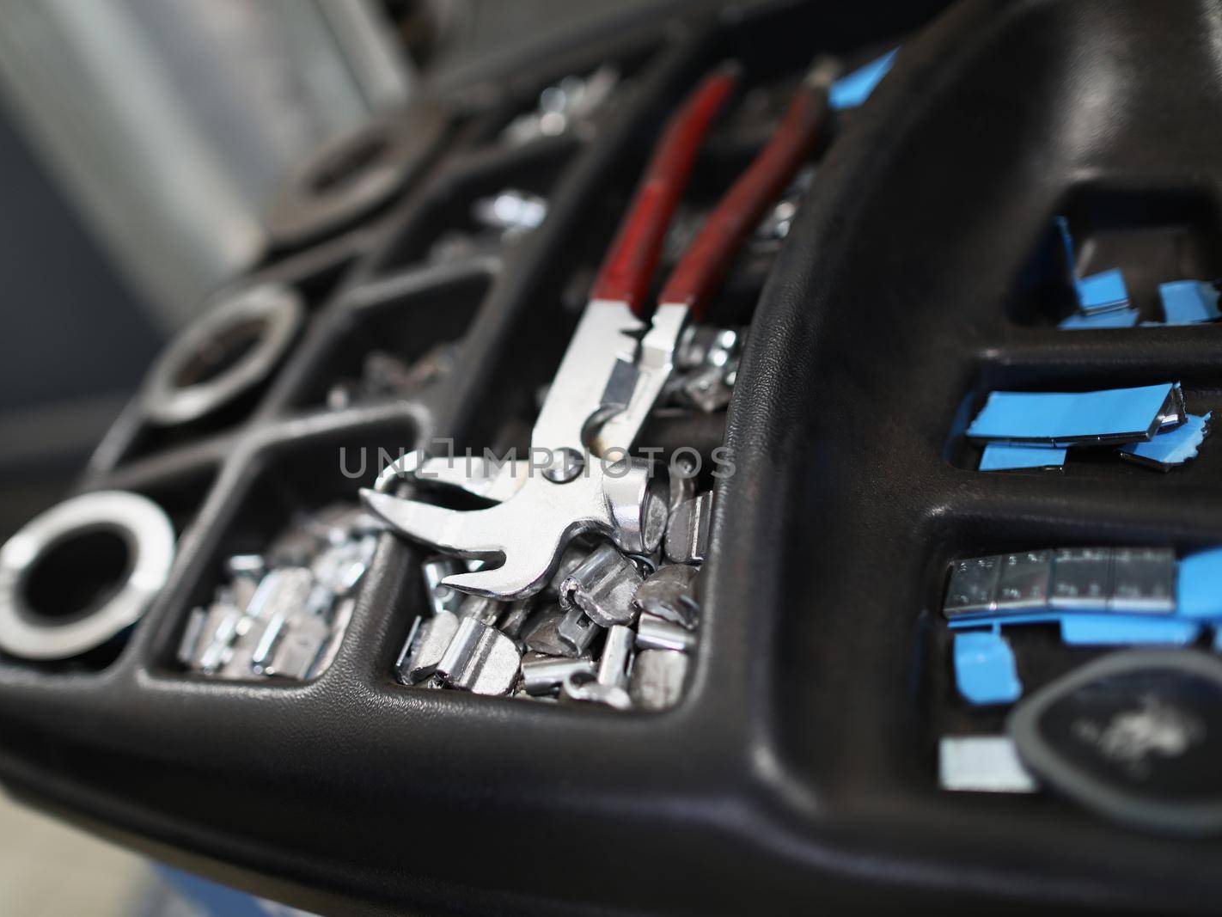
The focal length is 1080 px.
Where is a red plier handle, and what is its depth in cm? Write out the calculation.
Position in the image: (749, 198)
Endpoints: (678, 302), (829, 66)
Size in pixels = √((829 - 678)² + (302 - 66)²) = 280 px
Actual size ≈ 9.1 cm
Distance from the camera = focal length · actual size / size in pixels = 1080 · 9.1 / 280 = 35.1 cm
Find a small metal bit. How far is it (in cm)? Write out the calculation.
Position in the image: (602, 587)
Endpoints: (559, 602), (639, 573)
Size in pixels = √((639 - 559)² + (602 - 573)²) = 85 px
Actual size ≈ 2.2 cm
Distance from the camera = focal length · actual size / size in pixels = 1080 · 2.2 / 85 = 28.0 cm
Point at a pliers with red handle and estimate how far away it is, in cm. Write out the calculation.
Position in the image: (607, 374)
Endpoints: (472, 589), (814, 73)
Size in pixels = √((814 - 472)² + (589 - 73)²) = 619 px
Actual size ≈ 18.1 cm
Distance from the camera = focal length · actual size / size in pixels = 1080 · 18.1 / 619 = 31.6 cm
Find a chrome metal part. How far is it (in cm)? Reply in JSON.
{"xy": [69, 532], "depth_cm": 40.5}
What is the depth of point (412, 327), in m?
0.436
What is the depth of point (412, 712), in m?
0.274
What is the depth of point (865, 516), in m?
0.269
